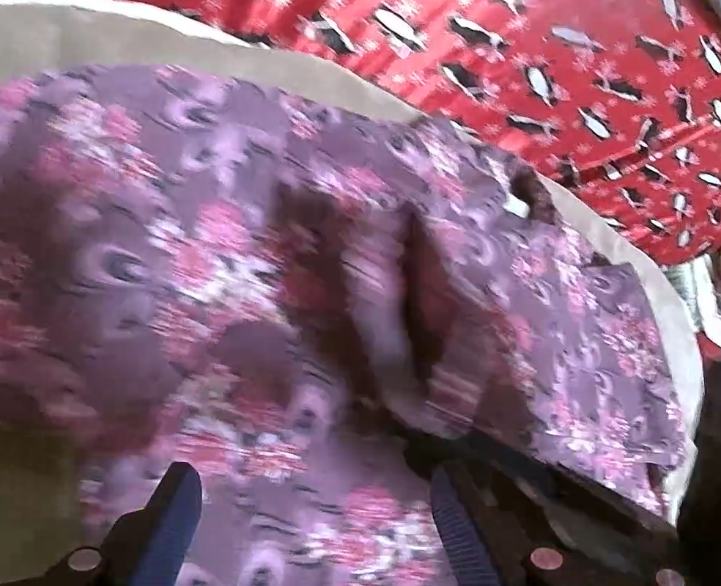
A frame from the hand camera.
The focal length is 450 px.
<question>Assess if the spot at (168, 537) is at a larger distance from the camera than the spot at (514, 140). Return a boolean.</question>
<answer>false</answer>
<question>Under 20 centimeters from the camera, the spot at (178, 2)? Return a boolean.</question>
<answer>false</answer>
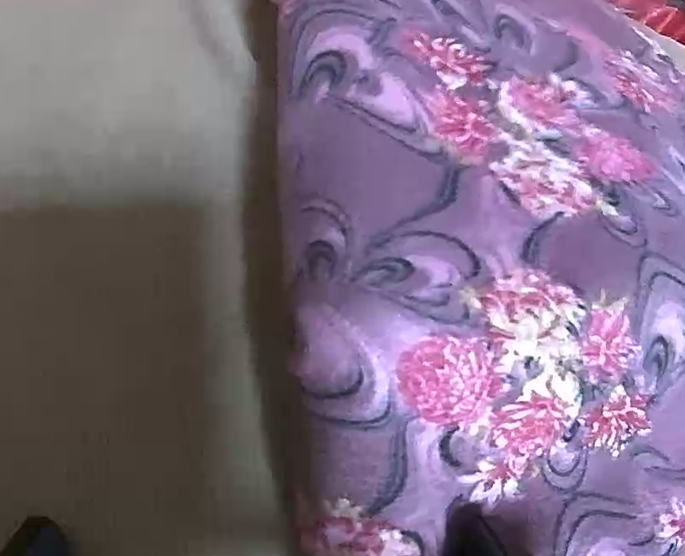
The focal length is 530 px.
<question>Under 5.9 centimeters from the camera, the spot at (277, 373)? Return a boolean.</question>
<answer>false</answer>
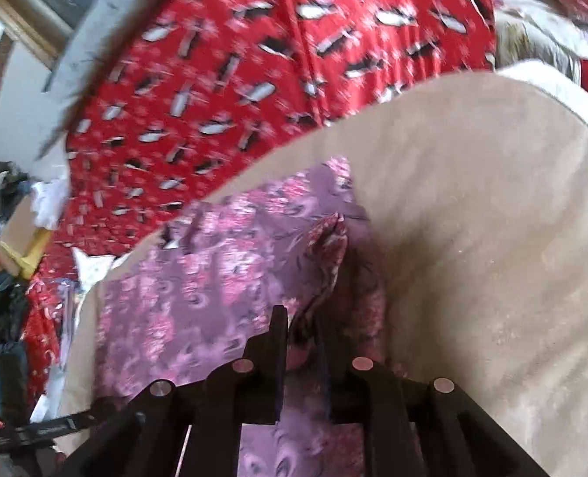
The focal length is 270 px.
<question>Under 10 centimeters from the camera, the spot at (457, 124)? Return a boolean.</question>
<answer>false</answer>
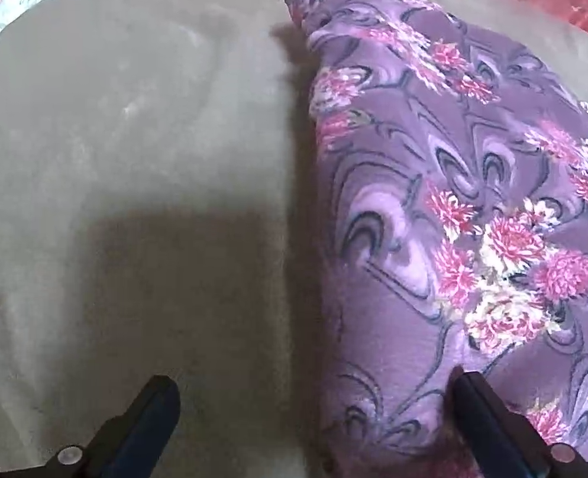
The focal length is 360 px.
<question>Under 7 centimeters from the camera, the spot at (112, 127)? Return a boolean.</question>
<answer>false</answer>
